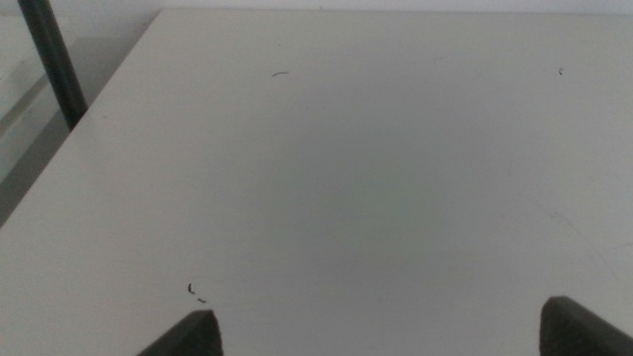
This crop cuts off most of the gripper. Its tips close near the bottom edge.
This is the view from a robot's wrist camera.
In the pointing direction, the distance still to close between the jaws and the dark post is 289 millimetres.
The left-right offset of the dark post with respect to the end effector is 231 millimetres left.
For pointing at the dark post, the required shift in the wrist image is up.
